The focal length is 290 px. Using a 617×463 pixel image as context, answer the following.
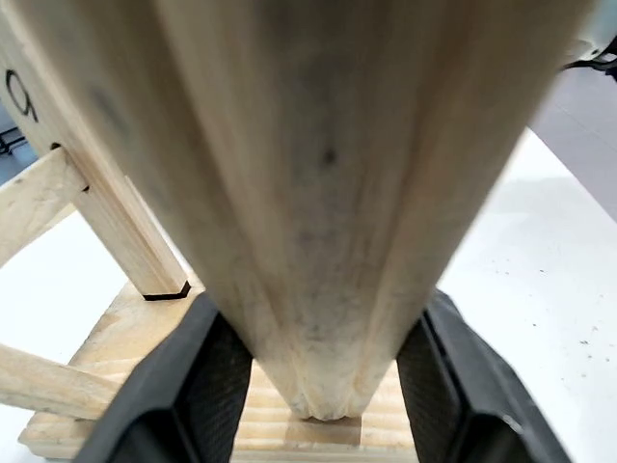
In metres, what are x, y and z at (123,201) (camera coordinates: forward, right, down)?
(0.177, -0.116, -0.031)

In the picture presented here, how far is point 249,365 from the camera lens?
0.08 metres

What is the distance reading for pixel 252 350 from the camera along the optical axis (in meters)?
0.08

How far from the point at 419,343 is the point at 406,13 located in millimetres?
59

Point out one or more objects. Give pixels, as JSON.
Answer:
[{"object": "leg", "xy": [308, 193]}]

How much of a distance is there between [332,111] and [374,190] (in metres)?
0.01

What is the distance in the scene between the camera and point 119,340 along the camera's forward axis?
0.19m

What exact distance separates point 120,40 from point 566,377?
0.23 m

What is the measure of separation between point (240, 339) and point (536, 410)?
0.06 metres

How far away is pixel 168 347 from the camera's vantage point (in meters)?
0.06

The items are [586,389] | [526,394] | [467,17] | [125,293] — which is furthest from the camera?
[125,293]

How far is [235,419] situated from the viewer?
72 millimetres

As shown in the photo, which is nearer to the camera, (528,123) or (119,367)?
(528,123)

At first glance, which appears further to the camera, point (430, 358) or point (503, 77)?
point (430, 358)

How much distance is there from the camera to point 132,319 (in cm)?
20.1

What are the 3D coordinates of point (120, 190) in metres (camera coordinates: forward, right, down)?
(0.173, -0.116, -0.037)

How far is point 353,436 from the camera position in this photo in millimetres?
115

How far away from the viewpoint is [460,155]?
38 millimetres
